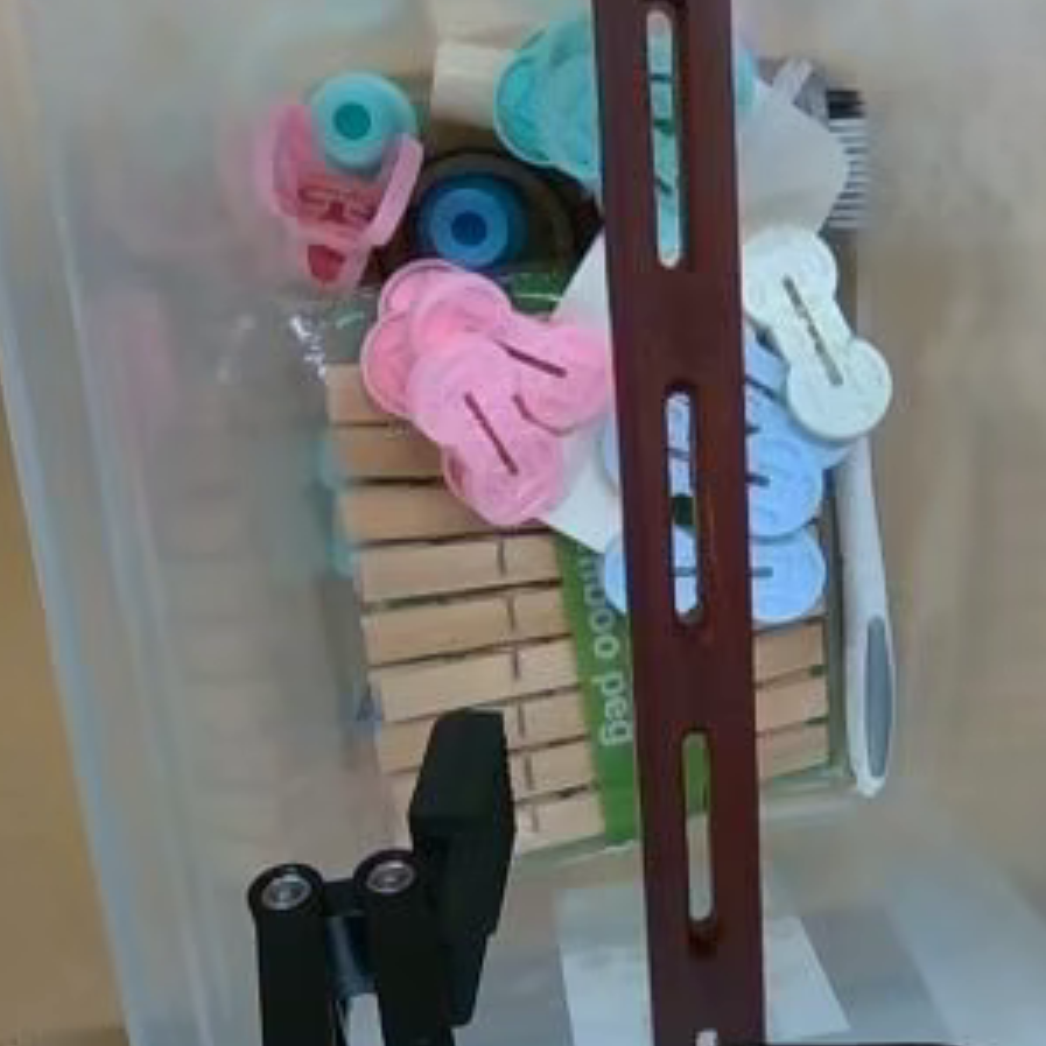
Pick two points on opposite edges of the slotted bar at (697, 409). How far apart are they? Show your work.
Real size ≈ 1.7 cm
Edge pixels: (622, 414), (744, 407)
Size in pixels = √((744 - 622)² + (414 - 407)²) = 122 px
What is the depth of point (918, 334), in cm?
36.9
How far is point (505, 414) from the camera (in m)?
0.30
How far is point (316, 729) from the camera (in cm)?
36.6
